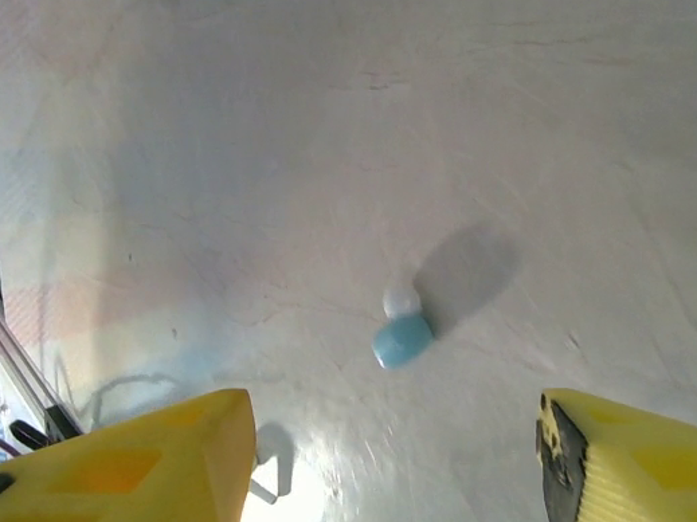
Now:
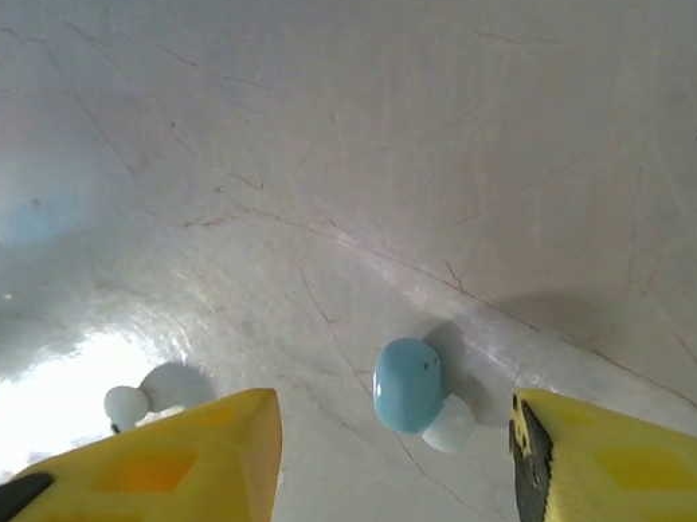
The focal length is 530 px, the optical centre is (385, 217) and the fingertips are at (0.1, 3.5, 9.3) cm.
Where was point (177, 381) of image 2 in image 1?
[270, 436]
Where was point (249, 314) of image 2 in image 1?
[298, 375]
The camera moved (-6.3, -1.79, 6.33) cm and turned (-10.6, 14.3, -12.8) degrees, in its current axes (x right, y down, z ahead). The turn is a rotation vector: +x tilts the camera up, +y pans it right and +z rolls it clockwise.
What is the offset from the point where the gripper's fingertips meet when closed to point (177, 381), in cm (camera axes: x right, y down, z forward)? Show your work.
Same point in image 1: (270, 436)
Lens distortion: small
Without the rotation = (270, 436) rotated by (10.6, -14.3, 12.8) degrees = (93, 298)
Parallax in x = 93 - 177 = -84 px
Pixels from centre = 93 - 385 = -292 px
Depth = (focal length * move right - pixels from centre * move ahead) / parallax = (530 * (-6.3) - (-292) * 6.33) / (-84) = (-3339 - (-1848.36)) / (-84) = -1490.64 / (-84) = 17.7 cm
Right of the camera = (x - centre x) * depth / focal length = (177 - 385) * 17.7 / 530 = -6.9 cm
Down from the camera = (y - centre y) * depth / focal length = (381 - 217) * 17.7 / 530 = 5.5 cm
Offset = (right, down, depth) - fingertips = (-6.9, 5.5, 17.7) - (0.1, 3.5, 9.3) = (-7.0, 2.0, 8.4) cm
Is that point where the fingertips would close? no
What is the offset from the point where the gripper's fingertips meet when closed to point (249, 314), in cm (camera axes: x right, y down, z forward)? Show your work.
Same point in image 1: (298, 375)
Lens distortion: small
Without the rotation = (298, 375) rotated by (10.6, -14.3, 12.8) degrees = (135, 242)
Parallax in x = 135 - 249 = -114 px
Pixels from centre = 135 - 385 = -250 px
Depth = (focal length * move right - pixels from centre * move ahead) / parallax = (530 * (-6.3) - (-250) * 6.33) / (-114) = (-3339 - (-1582.5)) / (-114) = -1756.5 / (-114) = 15.4 cm
Right of the camera = (x - centre x) * depth / focal length = (249 - 385) * 15.4 / 530 = -4.0 cm
Down from the camera = (y - centre y) * depth / focal length = (314 - 217) * 15.4 / 530 = 2.8 cm
Offset = (right, down, depth) - fingertips = (-4.0, 2.8, 15.4) - (0.1, 3.5, 9.3) = (-4.1, -0.7, 6.1) cm
Is that point where the fingertips would close? no
